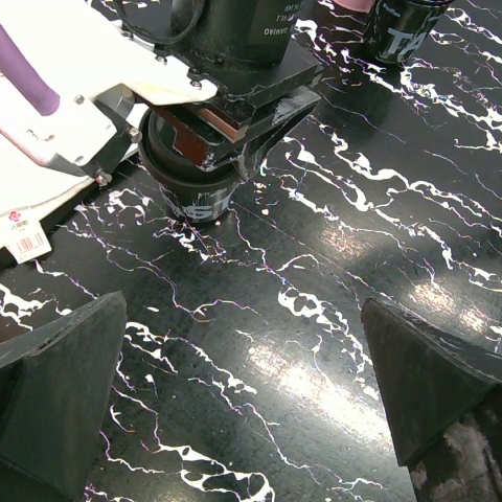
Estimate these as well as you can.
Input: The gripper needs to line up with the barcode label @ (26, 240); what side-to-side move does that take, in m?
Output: left 0.200
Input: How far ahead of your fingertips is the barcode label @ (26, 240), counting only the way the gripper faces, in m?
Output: 0.160
